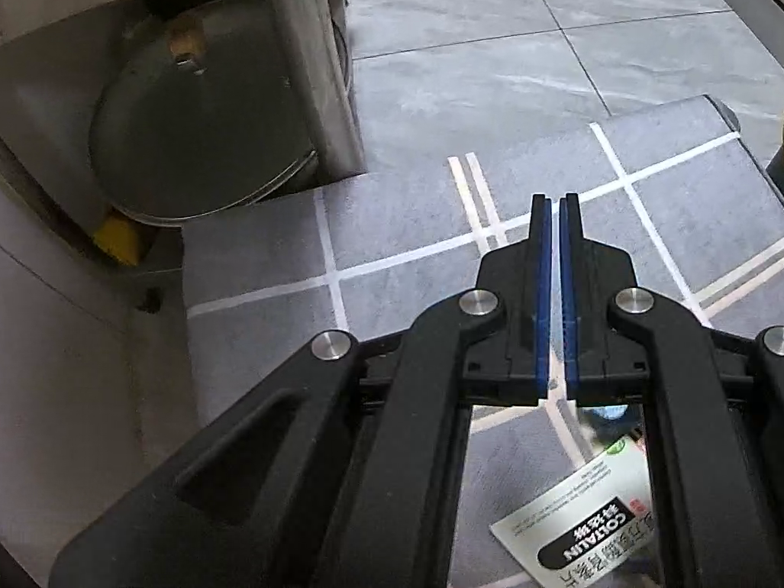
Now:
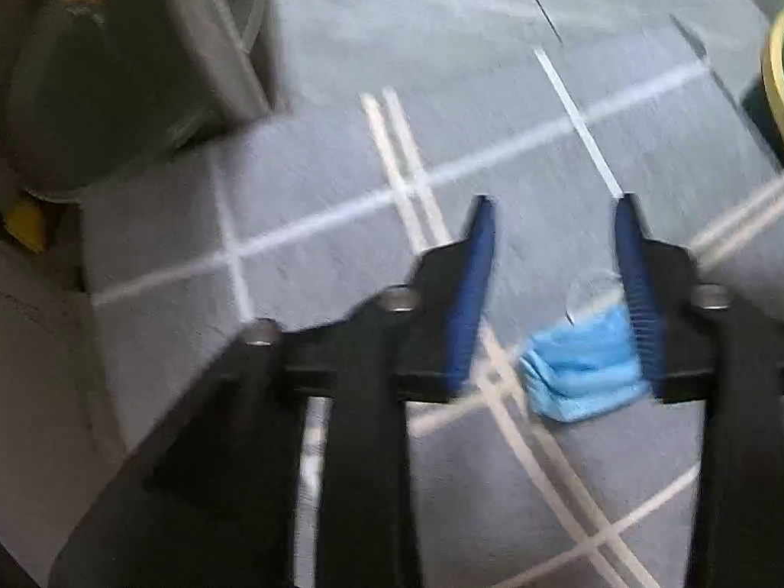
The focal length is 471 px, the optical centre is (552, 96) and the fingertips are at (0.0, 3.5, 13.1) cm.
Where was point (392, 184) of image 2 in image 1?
[472, 228]
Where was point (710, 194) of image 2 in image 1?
[736, 242]
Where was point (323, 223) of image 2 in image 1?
[413, 256]
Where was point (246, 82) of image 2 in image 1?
[350, 136]
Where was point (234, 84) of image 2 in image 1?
[341, 137]
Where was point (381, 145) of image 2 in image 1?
[463, 196]
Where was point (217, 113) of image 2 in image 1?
[318, 161]
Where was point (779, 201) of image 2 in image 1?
out of view
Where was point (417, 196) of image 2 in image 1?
[494, 239]
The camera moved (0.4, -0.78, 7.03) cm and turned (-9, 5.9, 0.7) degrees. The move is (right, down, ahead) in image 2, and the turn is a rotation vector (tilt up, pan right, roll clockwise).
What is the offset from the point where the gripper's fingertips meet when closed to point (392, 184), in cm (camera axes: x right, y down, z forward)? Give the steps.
In image 1: (472, 228)
Lens distortion: too large to triangulate
Estimated depth ≈ 27.3 cm
Right of the camera ≈ -9.8 cm
Down from the camera ≈ 5.4 cm
From the fingertips = (right, down, depth) − fingertips = (-9.8, 5.4, 27.3) − (0.0, 3.5, 13.1) = (-9.8, 1.9, 14.2) cm
Between the fingers? no
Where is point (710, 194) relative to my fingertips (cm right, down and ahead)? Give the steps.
In image 1: (736, 242)
Lens distortion: too large to triangulate
Estimated depth ≈ 31.8 cm
Right of the camera ≈ 11.3 cm
Down from the camera ≈ 7.0 cm
From the fingertips = (right, down, depth) − fingertips = (11.3, 7.0, 31.8) − (0.0, 3.5, 13.1) = (11.3, 3.5, 18.7) cm
Between the fingers? no
